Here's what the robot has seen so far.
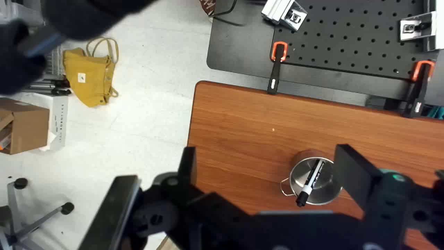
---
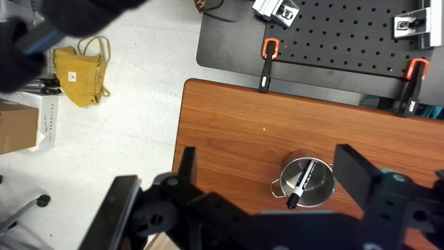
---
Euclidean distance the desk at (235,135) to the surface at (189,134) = 0.11 metres
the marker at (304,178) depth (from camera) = 0.52 metres
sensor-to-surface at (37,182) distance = 1.77 metres
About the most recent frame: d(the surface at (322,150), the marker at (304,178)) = 0.07 metres
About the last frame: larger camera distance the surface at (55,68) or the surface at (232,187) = the surface at (55,68)
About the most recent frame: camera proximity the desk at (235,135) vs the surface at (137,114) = the desk at (235,135)
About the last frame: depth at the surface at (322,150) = 0.53 metres
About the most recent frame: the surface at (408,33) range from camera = 0.45 metres
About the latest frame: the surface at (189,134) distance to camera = 0.59 metres
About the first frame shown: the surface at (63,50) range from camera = 1.59 metres
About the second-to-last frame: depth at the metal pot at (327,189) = 0.54 metres
